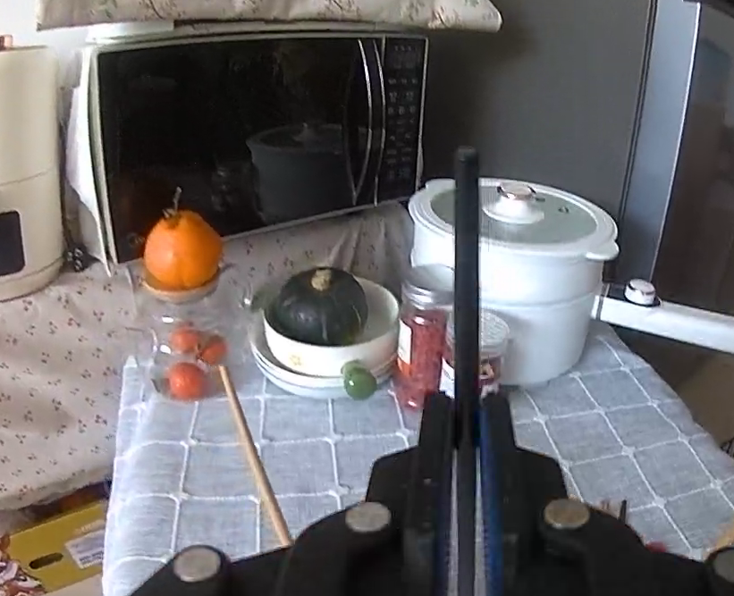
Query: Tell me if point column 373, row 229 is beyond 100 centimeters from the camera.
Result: No.
